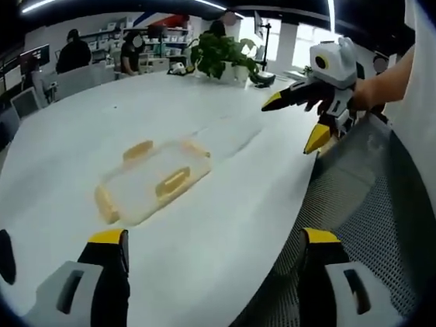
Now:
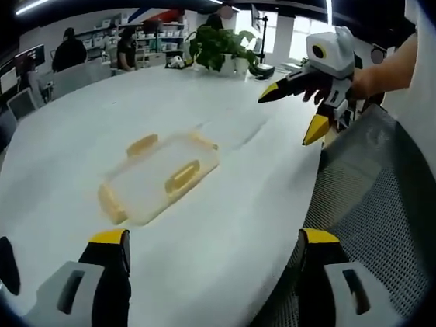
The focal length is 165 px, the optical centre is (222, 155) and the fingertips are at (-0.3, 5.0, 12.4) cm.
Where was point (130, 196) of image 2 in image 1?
[124, 199]
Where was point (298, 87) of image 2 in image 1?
[301, 97]
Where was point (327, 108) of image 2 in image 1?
[329, 117]
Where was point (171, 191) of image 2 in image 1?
[161, 195]
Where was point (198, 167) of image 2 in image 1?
[189, 173]
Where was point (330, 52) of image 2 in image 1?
[333, 62]
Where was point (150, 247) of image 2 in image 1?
[146, 248]
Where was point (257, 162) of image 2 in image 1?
[249, 170]
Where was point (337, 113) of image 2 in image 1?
[338, 123]
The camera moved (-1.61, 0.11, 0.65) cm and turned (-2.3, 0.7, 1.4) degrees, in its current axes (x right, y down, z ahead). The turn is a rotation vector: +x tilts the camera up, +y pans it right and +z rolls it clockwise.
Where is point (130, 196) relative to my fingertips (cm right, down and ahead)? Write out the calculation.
Same point in image 1: (124, 199)
Lens distortion: too large to triangulate
Estimated depth ~ 19.7 cm
Right of the camera ~ -12.6 cm
Down from the camera ~ 5.7 cm
Offset = (right, down, depth) - fingertips = (-12.6, 5.7, 19.7) - (-0.3, 5.0, 12.4) = (-12.3, 0.7, 7.3) cm
If I closed now, would that point be between the fingertips? no
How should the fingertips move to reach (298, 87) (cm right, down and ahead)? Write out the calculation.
Same point in image 1: (301, 97)
Lens distortion: too large to triangulate
Estimated depth ~ 26.0 cm
Right of the camera ~ 13.9 cm
Down from the camera ~ -12.4 cm
Offset = (right, down, depth) - fingertips = (13.9, -12.4, 26.0) - (-0.3, 5.0, 12.4) = (14.2, -17.4, 13.6) cm
If I closed now, would that point be between the fingertips? no
